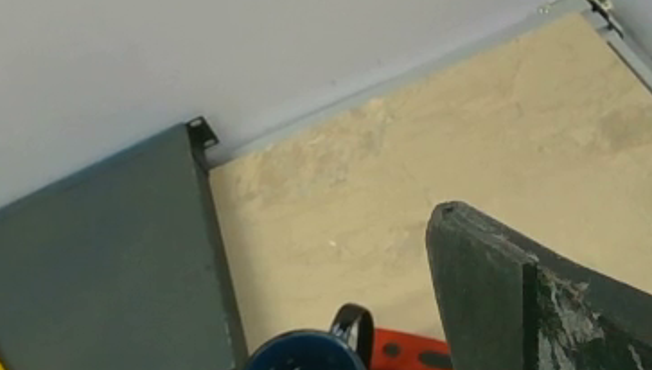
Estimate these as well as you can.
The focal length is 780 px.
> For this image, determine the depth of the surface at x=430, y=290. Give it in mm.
627
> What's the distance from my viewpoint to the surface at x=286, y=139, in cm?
77.9
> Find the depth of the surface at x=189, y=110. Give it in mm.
769
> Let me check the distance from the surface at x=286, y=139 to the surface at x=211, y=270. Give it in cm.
18.4
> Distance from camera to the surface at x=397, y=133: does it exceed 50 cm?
Yes.
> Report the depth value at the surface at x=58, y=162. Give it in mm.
776
